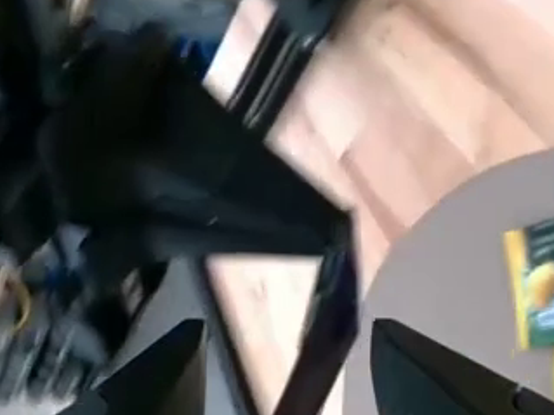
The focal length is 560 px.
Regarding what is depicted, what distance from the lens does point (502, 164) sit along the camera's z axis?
1.285ft

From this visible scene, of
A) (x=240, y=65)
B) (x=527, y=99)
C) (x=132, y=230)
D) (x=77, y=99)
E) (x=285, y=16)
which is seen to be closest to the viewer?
(x=77, y=99)

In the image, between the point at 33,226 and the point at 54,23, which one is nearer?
the point at 54,23

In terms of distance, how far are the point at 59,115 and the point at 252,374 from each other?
1.686ft

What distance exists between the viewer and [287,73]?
23.66 inches

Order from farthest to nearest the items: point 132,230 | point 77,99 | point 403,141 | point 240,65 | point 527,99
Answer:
1. point 240,65
2. point 403,141
3. point 527,99
4. point 132,230
5. point 77,99

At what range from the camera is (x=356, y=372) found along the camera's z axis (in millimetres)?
475

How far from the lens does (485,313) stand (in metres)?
0.385

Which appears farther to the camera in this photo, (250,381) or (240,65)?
(240,65)

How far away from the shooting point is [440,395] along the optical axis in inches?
2.98

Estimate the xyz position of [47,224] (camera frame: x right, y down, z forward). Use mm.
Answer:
(-71, 5, 169)

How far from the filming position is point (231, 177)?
0.150m

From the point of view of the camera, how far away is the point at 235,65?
2.317 feet

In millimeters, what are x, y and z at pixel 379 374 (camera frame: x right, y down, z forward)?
(18, 30, 100)

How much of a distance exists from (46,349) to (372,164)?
285.6 cm

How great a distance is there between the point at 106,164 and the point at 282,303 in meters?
0.451

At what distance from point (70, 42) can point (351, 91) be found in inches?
16.12

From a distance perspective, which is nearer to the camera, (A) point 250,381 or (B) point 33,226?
(B) point 33,226

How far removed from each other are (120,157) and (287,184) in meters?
0.044

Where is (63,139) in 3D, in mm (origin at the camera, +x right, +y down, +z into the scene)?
(-52, -17, 135)

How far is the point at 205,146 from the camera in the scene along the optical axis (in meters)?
0.154

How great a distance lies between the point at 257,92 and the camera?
2.112ft

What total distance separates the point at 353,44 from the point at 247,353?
1.111 feet
